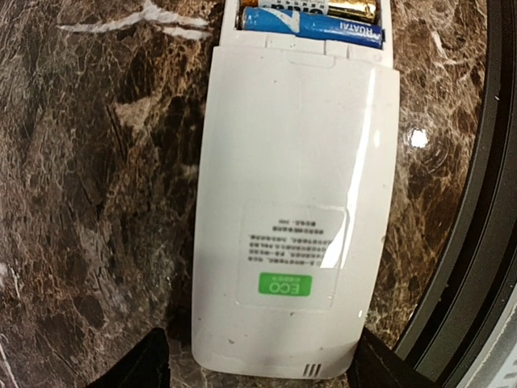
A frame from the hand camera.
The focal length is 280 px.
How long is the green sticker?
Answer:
approximately 1.4 cm
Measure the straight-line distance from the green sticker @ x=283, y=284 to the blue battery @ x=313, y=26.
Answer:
approximately 7.4 cm
